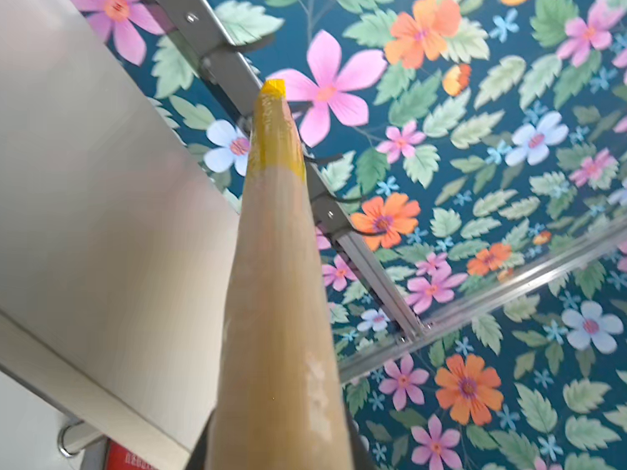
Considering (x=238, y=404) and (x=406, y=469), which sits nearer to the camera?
(x=238, y=404)

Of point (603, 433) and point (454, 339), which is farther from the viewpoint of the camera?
point (454, 339)

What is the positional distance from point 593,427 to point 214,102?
767 millimetres

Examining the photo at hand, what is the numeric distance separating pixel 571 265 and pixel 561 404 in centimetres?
23.9

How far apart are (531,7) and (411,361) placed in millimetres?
668

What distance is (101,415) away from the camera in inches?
5.61

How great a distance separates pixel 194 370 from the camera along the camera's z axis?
19.1 cm

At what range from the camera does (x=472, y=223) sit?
0.719 m

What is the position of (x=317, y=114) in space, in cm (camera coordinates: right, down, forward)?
(0.3, -13.3, 48.1)

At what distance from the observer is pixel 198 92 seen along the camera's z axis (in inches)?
16.77

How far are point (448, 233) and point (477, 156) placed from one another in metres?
0.154

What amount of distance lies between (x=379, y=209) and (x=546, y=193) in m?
0.298

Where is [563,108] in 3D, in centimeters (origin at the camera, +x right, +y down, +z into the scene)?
(33.4, -16.2, 57.6)

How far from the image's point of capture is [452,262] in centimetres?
78.9

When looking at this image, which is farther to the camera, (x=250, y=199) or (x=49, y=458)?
(x=49, y=458)

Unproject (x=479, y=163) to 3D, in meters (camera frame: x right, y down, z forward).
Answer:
(0.236, -0.099, 0.614)

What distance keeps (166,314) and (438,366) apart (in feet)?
2.621

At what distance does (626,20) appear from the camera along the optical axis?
0.496 m

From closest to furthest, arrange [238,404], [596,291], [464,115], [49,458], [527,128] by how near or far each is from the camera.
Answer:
1. [238,404]
2. [49,458]
3. [464,115]
4. [527,128]
5. [596,291]

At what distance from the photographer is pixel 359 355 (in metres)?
0.947

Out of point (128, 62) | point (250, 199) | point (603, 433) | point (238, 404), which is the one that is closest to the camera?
point (238, 404)

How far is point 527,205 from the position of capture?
72.2 centimetres

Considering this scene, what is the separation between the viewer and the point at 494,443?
31.38 inches
